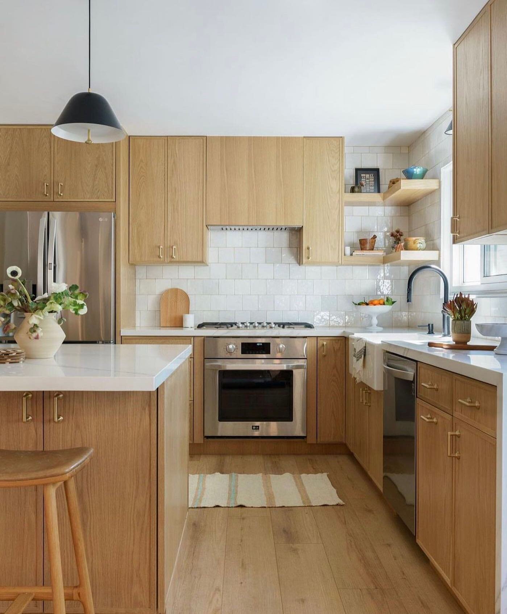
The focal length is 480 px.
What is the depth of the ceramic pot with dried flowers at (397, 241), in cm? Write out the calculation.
Edge pixels: (395, 229), (399, 251)
Real size ≈ 19.2 cm
Apparent size = √((399 - 395)² + (251 - 229)²) = 22 px
Depth = focal length × real size / apparent size = 480 × 19.2 / 22 = 418.9 cm
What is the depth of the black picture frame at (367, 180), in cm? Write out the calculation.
Edge pixels: (354, 180), (380, 181)
Real size ≈ 22.6 cm
Apparent size = √((380 - 354)² + (181 - 180)²) = 26 px
Depth = focal length × real size / apparent size = 480 × 22.6 / 26 = 417.2 cm
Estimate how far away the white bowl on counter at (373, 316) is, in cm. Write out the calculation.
Edge pixels: (355, 305), (392, 305)
Real size ≈ 29.6 cm
Apparent size = 392 - 355 = 37 px
Depth = focal length × real size / apparent size = 480 × 29.6 / 37 = 384.0 cm
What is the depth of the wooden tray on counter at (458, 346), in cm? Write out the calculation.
Edge pixels: (427, 345), (495, 348)
Real size ≈ 32.6 cm
Apparent size = √((495 - 427)² + (348 - 345)²) = 68 px
Depth = focal length × real size / apparent size = 480 × 32.6 / 68 = 230.1 cm
